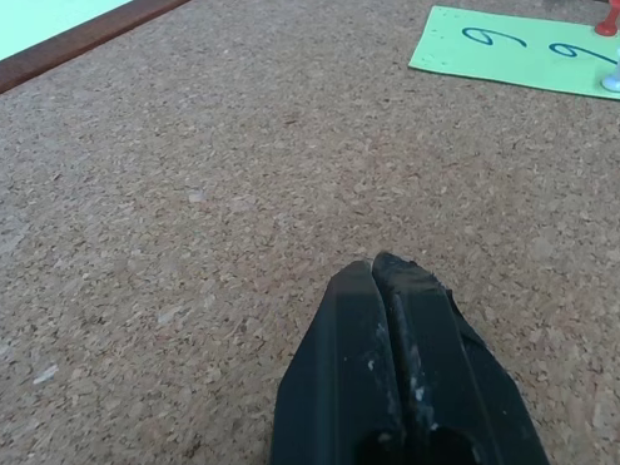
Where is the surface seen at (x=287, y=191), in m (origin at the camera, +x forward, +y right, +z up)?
(0.130, -0.006, 0.011)

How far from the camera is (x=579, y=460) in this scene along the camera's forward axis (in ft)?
0.269

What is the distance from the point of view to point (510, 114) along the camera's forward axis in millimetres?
146

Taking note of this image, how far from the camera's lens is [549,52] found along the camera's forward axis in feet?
0.555

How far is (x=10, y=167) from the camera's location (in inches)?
5.73

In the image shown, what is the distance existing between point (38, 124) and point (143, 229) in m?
0.065

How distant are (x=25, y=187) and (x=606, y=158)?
0.161 m

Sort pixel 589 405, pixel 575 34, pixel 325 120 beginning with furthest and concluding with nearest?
pixel 575 34 > pixel 325 120 > pixel 589 405

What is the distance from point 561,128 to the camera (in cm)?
14.1

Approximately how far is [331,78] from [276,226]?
0.221ft

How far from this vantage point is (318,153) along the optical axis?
0.140 metres

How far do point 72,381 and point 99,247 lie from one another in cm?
3.5

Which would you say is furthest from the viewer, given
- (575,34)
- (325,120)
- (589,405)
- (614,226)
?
(575,34)

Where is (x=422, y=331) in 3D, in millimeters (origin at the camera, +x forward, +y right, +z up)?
(65, 15, -13)

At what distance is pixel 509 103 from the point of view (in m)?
0.150

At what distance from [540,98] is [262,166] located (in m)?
0.090

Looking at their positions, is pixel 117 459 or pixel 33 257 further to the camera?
pixel 33 257

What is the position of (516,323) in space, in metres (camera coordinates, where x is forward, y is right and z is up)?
(0.100, 0.043, -0.019)

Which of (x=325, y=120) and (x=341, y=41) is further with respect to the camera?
(x=341, y=41)

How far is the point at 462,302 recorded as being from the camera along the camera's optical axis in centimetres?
10.4

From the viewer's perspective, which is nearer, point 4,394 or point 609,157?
point 4,394

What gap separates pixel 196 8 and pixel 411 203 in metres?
0.140

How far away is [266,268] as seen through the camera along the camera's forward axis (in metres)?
0.114
